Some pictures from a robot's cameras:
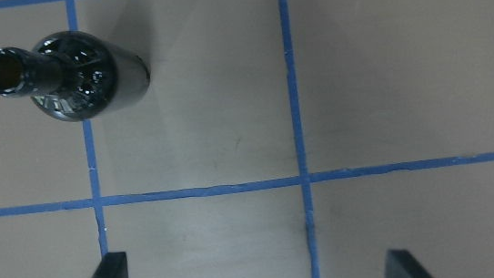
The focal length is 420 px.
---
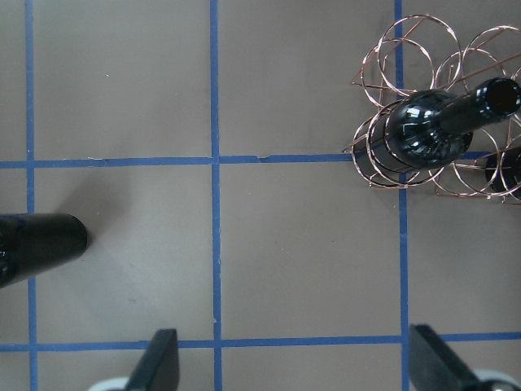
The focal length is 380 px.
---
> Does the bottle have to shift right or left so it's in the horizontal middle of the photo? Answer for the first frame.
right
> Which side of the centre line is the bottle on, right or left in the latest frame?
right
